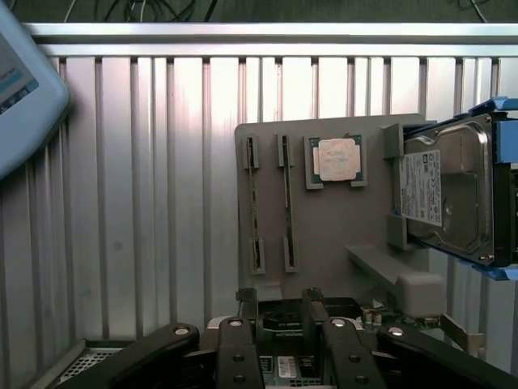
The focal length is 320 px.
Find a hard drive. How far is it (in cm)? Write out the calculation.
Location: (457, 174)
Edge pixels: (456, 117), (456, 256)
Size in the image = 256 - 117 = 139 px
True size ≈ 10.5 cm
Distance from the camera = focal length × true size / size in the image = 320 × 10.5 / 139 = 24.2 cm
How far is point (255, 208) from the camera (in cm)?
34.8
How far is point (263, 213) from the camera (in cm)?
34.9
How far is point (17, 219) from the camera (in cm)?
35.7
